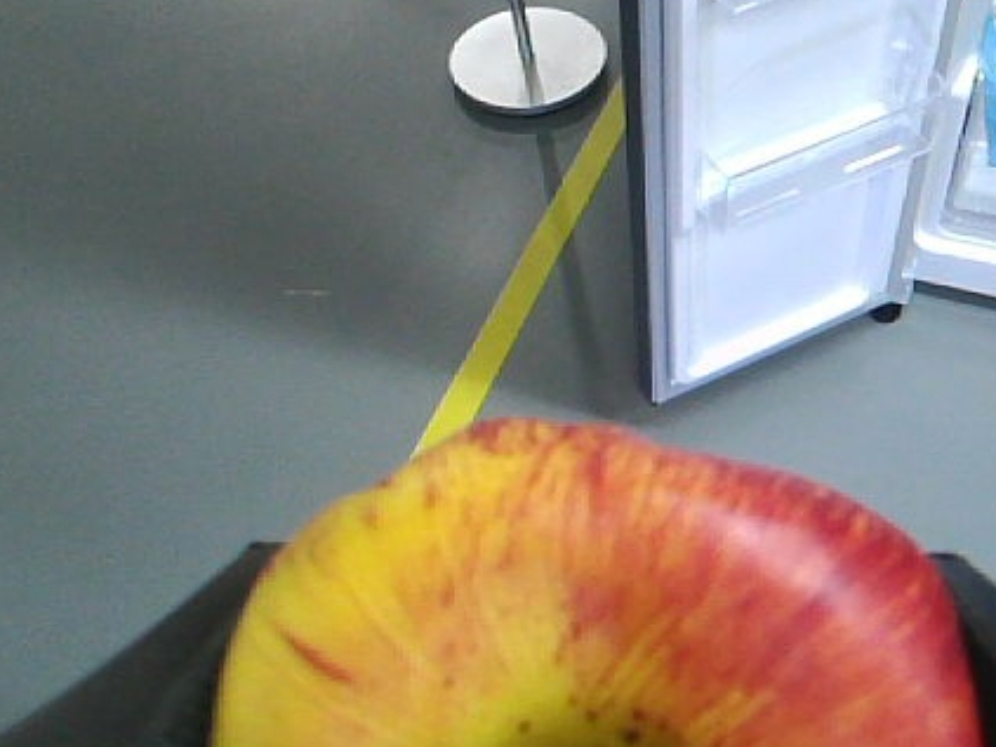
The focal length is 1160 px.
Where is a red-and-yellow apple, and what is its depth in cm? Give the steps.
Position in the image: (603, 689)
Opposite edges: (222, 681), (968, 681)
Size in pixels = 968 − 222 = 746 px
Real size ≈ 5.8 cm
Depth = focal length × real size / size in pixels = 1160 × 5.8 / 746 = 9.0 cm
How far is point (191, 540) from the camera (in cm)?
147.5
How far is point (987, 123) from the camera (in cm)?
144.6
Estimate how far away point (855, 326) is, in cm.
163.9
